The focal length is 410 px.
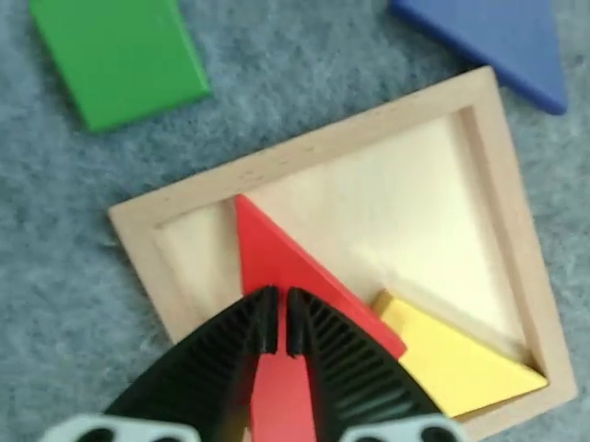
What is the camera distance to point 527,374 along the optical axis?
0.144m

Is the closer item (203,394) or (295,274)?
(203,394)

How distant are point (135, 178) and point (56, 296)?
4.3 centimetres

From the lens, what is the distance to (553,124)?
136mm

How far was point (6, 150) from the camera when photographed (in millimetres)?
116

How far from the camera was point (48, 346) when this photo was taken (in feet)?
0.420

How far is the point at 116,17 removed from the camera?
105mm

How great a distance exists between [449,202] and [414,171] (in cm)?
1.6

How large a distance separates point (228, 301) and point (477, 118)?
9.5 centimetres

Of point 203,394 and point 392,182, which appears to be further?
point 392,182

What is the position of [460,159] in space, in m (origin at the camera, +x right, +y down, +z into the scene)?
(0.049, -0.020, 0.132)

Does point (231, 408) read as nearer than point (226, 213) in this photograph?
Yes

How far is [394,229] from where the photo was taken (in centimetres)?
13.4

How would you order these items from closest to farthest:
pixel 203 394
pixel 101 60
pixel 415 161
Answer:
pixel 203 394 < pixel 101 60 < pixel 415 161

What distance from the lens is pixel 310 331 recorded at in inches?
4.08

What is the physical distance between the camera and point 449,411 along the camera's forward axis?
0.468ft

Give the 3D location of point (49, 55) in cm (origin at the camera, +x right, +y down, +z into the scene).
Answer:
(-6.9, -4.5, 11.2)

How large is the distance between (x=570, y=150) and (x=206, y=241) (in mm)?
122

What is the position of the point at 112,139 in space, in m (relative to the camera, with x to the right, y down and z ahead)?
(-0.055, -0.023, 0.119)

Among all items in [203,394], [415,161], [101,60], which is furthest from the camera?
[415,161]

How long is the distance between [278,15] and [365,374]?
9.8 centimetres

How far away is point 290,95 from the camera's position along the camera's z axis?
0.123m

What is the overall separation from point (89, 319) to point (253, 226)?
0.194 ft
